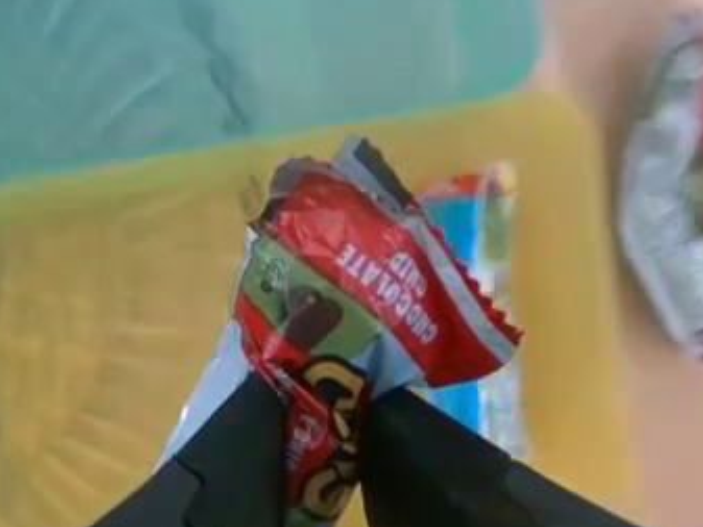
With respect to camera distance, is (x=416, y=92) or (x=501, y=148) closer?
(x=501, y=148)

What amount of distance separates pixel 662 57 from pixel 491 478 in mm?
240

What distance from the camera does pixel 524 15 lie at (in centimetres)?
28.7

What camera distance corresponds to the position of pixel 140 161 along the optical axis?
10.64 inches

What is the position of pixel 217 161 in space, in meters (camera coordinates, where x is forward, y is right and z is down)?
(0.275, -0.055, -0.042)

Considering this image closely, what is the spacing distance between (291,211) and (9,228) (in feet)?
0.725

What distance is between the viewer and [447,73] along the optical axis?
0.285 meters

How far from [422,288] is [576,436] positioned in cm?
18.7

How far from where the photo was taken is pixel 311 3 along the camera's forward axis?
0.913 feet

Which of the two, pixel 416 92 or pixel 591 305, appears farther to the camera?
pixel 416 92

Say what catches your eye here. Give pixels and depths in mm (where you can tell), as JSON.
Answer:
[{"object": "red-wrapped granola bar", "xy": [368, 321], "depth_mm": 93}, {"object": "blue-wrapped bar", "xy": [466, 238]}, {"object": "silver bar", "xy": [683, 165], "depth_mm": 276}]

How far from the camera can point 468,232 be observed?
26.0cm

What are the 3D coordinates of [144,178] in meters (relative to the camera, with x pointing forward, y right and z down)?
(0.273, -0.086, -0.036)

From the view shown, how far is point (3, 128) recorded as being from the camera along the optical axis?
0.875 feet

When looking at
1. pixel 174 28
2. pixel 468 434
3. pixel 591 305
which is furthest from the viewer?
pixel 174 28

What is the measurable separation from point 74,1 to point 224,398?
23.8cm

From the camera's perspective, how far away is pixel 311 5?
27.8 centimetres

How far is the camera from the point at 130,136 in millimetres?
270
